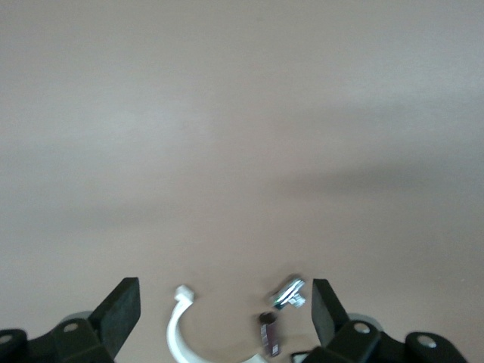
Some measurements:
end effector aim correction toward the clip at pixel (177, 333) - Left by 0.10 meters; down by 0.21 meters
forward end effector travel left to the clip at pixel (177, 333) - 0.30 meters
